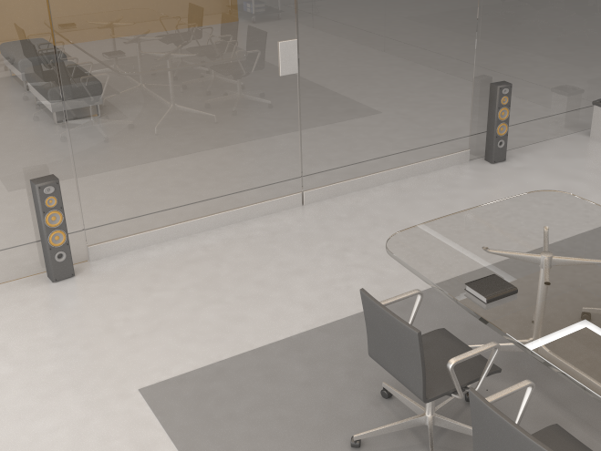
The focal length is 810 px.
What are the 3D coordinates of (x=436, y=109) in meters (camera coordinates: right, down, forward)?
(1.14, -0.97, 6.74)

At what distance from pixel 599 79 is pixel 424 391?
5234 mm

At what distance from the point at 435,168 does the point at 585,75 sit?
1.86 metres

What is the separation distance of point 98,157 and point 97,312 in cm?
106

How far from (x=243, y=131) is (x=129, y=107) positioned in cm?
88

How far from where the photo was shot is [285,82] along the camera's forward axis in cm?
591

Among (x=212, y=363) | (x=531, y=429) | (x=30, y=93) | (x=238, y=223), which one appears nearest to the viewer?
(x=531, y=429)

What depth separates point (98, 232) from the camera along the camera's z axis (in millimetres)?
5602

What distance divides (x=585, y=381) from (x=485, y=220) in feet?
4.73

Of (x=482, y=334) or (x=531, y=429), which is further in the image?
(x=482, y=334)

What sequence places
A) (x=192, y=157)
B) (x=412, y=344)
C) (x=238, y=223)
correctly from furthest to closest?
(x=238, y=223) → (x=192, y=157) → (x=412, y=344)

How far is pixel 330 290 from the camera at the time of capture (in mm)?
5199

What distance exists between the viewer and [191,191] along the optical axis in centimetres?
585

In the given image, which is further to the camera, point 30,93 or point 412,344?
point 30,93

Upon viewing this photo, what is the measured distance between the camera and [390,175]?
22.1 ft

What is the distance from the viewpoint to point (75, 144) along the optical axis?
5.29m

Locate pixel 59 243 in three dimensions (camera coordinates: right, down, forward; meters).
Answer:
(-1.57, 0.12, 5.30)

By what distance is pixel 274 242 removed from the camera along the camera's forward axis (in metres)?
5.83

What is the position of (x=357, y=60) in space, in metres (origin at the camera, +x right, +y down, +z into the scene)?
(0.43, -1.26, 6.15)

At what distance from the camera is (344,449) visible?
12.6ft

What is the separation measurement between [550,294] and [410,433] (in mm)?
956

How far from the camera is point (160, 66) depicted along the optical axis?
5.38m

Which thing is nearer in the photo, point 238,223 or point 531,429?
point 531,429
